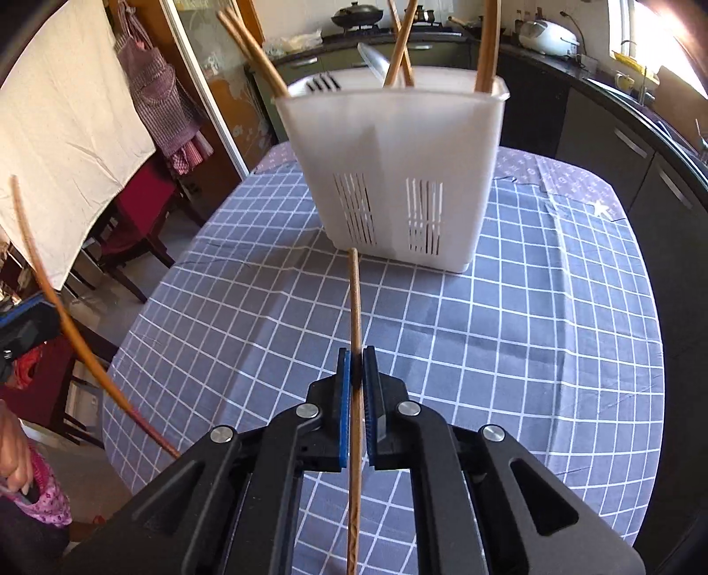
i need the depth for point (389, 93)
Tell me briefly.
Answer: From the viewpoint of this photo, point (389, 93) is 11.3 cm away.
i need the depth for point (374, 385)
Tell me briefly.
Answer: From the viewpoint of this photo, point (374, 385) is 9.2 cm away.
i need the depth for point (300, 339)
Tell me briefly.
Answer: From the viewpoint of this photo, point (300, 339) is 22.4 cm away.
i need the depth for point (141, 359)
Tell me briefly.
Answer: From the viewpoint of this photo, point (141, 359) is 24.3 cm away.
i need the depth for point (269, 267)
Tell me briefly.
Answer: From the viewpoint of this photo, point (269, 267) is 27.5 cm away.
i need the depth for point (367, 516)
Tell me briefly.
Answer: From the viewpoint of this photo, point (367, 516) is 13.9 cm away.
